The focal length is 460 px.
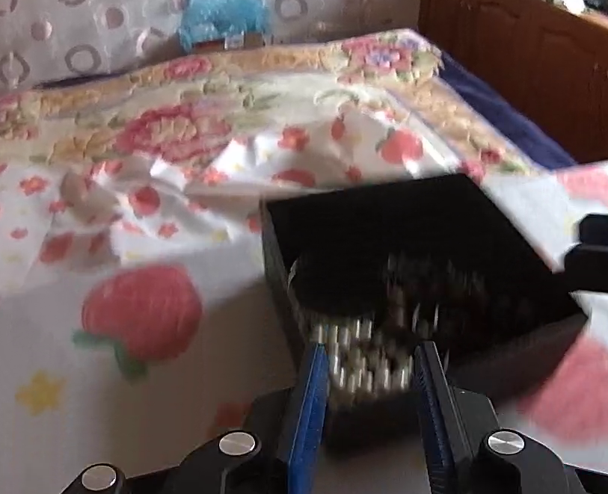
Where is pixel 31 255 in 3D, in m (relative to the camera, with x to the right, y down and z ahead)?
(-0.439, 0.015, 0.645)

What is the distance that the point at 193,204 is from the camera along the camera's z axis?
0.760 m

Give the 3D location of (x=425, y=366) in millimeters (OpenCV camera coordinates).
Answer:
(29, 29, 104)

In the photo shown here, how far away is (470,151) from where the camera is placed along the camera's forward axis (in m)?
0.910

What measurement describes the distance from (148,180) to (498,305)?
69.9 cm

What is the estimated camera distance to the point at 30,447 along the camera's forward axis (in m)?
0.190

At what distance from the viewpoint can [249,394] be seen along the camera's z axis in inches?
8.63

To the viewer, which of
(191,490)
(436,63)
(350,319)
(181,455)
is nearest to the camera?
(191,490)

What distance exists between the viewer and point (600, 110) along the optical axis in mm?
1215

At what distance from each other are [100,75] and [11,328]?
3.921ft

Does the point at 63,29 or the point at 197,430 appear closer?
the point at 197,430

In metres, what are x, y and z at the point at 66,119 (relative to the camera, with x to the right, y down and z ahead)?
(-0.614, -0.313, 1.029)

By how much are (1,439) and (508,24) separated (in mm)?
1885

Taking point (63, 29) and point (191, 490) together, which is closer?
point (191, 490)

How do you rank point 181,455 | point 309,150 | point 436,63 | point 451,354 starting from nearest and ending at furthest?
point 181,455
point 451,354
point 309,150
point 436,63

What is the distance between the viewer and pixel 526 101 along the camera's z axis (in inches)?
60.29

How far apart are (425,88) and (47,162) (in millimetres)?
951

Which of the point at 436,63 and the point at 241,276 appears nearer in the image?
the point at 241,276

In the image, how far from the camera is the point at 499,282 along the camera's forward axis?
0.239m

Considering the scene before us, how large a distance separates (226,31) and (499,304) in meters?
1.714

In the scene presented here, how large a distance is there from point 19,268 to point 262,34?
141.8 cm

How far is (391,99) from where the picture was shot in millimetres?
1101

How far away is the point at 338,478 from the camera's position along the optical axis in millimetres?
186
